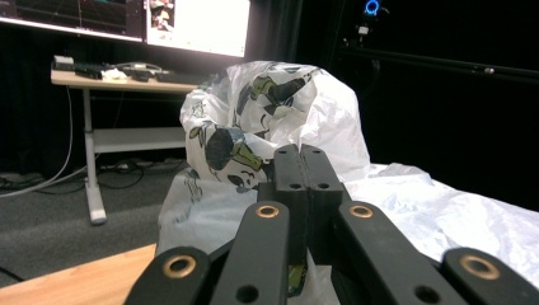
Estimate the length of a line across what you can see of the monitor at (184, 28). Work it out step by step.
Physical span: about 56.9 cm
Opposite edges: (146, 28), (247, 28)
Apparent span = 247 - 146 = 101 px
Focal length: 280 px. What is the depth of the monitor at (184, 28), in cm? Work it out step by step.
Distance from the camera = focal length * physical span / apparent span = 280 * 56.9 / 101 = 157.7 cm
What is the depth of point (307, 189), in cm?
8.3
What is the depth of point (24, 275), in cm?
105.9
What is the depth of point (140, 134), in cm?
169.6
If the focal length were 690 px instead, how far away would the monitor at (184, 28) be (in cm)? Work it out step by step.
Distance from the camera = focal length * physical span / apparent span = 690 * 56.9 / 101 = 388.7 cm
